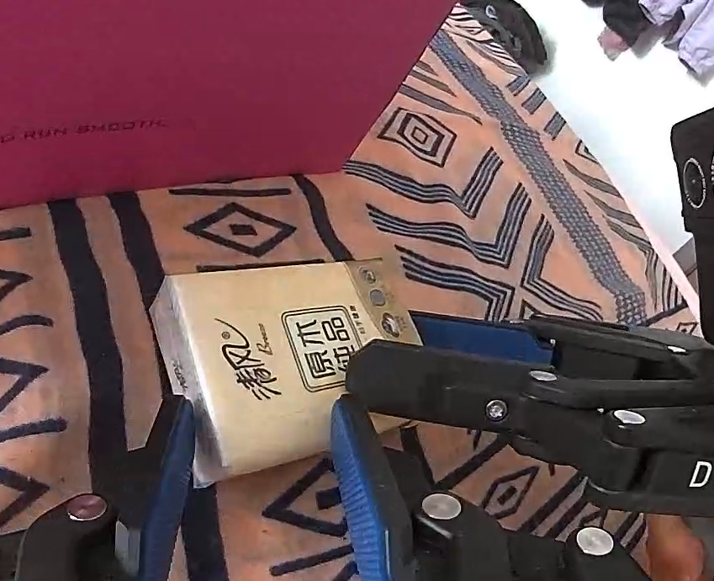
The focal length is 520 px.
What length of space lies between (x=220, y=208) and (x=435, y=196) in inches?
4.60

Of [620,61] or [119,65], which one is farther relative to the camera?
[620,61]

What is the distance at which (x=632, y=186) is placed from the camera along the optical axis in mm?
1379

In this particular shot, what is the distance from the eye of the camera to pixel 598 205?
37.6cm

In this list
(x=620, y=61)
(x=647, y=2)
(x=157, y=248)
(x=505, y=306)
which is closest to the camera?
(x=157, y=248)

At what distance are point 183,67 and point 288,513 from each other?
12.8 centimetres

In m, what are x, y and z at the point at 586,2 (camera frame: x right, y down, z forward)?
(0.760, -0.875, 1.330)

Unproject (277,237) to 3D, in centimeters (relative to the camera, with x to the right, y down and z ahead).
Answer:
(-2.9, -1.9, 18.7)

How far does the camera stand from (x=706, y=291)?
163mm

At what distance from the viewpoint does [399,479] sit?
90 mm

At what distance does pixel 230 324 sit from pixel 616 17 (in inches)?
61.72

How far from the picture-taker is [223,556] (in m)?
0.117

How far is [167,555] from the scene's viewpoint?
0.080 meters

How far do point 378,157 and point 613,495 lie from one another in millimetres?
194

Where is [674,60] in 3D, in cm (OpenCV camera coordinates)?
(95.1, -63.6, 118.5)

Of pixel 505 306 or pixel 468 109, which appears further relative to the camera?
pixel 468 109

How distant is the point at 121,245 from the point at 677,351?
18.7 cm

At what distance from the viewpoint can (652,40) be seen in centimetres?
122.2

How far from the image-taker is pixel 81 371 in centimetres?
12.2

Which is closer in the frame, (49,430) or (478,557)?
(478,557)

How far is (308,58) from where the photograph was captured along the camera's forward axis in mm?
154

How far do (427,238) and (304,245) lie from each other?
0.065 m

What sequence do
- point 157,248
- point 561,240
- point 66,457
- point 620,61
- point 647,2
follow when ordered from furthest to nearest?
point 620,61, point 647,2, point 561,240, point 157,248, point 66,457
